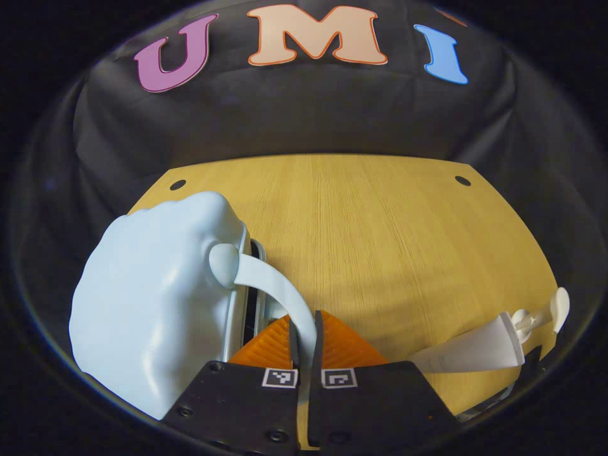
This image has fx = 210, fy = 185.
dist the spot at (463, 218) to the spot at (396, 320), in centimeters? roughly 30.9 cm
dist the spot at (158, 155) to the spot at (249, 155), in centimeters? roughly 35.4 cm
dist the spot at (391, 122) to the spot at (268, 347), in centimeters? roughly 61.5 cm
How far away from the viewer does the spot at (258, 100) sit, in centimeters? roughly 42.2 cm
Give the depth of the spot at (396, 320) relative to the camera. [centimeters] roughly 22.0 cm
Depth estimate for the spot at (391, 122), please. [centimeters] roughly 46.2 cm
